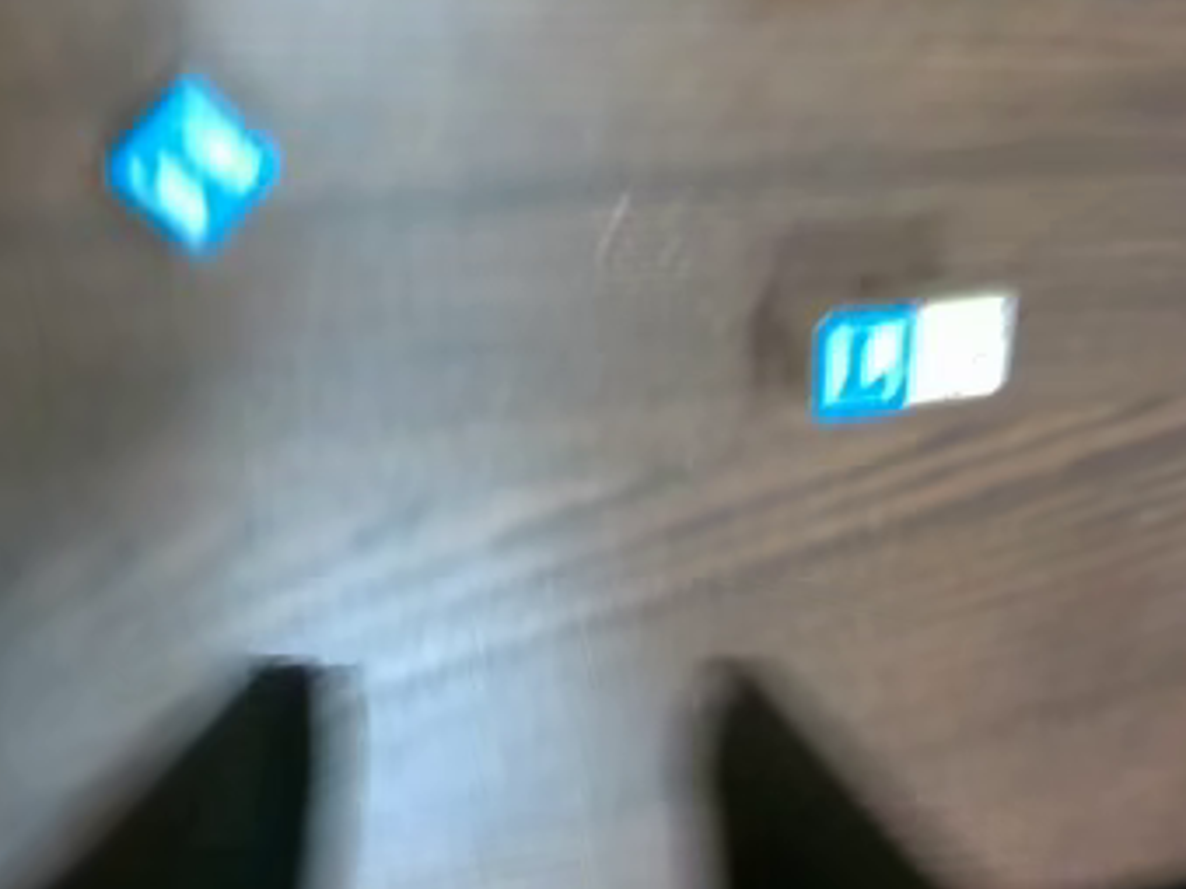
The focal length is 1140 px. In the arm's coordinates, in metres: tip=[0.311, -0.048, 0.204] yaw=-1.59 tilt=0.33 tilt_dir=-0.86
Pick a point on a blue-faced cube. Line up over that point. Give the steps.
Blue-faced cube: pixel (194, 159)
Going straight down, the gripper lands at: (265, 255)
Gap right in the image ≈ -0.018 m
Gap up in the image ≈ 0.029 m
Image right, in the arm's axes = (cos(yaw), sin(yaw)) = (cos(-1.59), sin(-1.59)) = (-0.019, -1.000)
Image up, in the arm's axes = (-sin(yaw), cos(yaw)) = (1.000, -0.019)
Move = gap right × image right + gap up × image up = -0.018 × (-0.019, -1.000) + 0.029 × (1.000, -0.019) = (0.029, 0.017) m
Target = tip + move = (0.311, -0.048) + (0.029, 0.017) = (0.340, -0.031) m
Length of the move = √(0.029² + 0.017²) = 0.034 m
Lined up before moving (within 0.02 m)? 0.034 ≥ 0.02, so no
